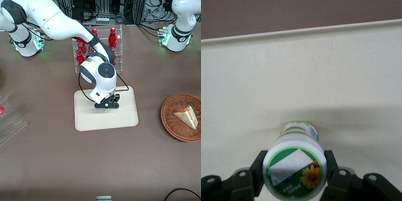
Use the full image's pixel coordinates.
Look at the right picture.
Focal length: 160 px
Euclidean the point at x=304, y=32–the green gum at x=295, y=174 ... 16.9 cm
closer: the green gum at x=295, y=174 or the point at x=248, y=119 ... the green gum at x=295, y=174
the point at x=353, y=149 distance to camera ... 22.2 cm
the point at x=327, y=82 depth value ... 21.5 cm
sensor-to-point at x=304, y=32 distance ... 21.0 cm
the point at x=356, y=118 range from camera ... 21.8 cm
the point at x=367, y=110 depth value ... 21.6 cm
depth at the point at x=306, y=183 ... 12.9 cm
